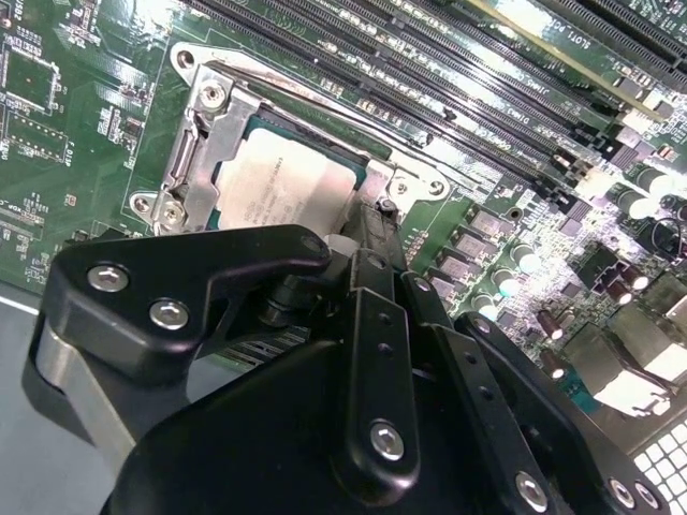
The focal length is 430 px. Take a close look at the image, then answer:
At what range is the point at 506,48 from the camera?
132 mm

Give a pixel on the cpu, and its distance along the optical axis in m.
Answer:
[281,186], 0.149 m

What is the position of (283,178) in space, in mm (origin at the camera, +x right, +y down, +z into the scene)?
(-20, -27, 148)

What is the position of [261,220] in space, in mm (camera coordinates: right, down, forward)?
(-29, -13, 155)

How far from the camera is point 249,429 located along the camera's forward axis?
0.063m

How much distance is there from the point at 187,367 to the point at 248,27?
108 mm

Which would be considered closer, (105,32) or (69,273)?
(69,273)

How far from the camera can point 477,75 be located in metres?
0.136

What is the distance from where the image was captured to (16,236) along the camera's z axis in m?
0.170

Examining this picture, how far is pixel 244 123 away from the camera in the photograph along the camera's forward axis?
14.0 cm

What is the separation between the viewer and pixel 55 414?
7.6 cm

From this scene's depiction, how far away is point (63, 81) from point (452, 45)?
0.423ft

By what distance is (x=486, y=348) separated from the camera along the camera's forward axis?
0.359ft

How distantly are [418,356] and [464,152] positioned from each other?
79 mm

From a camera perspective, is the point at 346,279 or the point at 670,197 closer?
the point at 346,279

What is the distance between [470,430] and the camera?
2.94 inches

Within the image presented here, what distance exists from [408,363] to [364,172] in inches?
3.22

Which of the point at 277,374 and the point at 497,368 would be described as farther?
the point at 497,368
